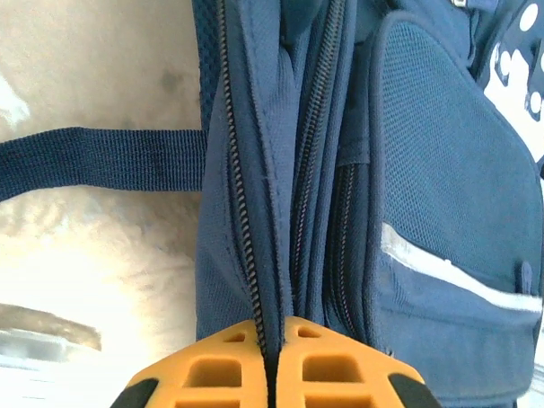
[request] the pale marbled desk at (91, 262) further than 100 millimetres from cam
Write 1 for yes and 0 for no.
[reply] 1
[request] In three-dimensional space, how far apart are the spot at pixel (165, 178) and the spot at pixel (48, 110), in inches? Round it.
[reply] 2 inches.
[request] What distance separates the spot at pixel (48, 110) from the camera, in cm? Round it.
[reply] 13 centimetres.
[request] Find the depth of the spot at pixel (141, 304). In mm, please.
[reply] 163 millimetres.
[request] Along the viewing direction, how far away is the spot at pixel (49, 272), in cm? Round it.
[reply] 14 centimetres.
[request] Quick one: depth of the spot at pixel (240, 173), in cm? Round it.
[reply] 8 centimetres.
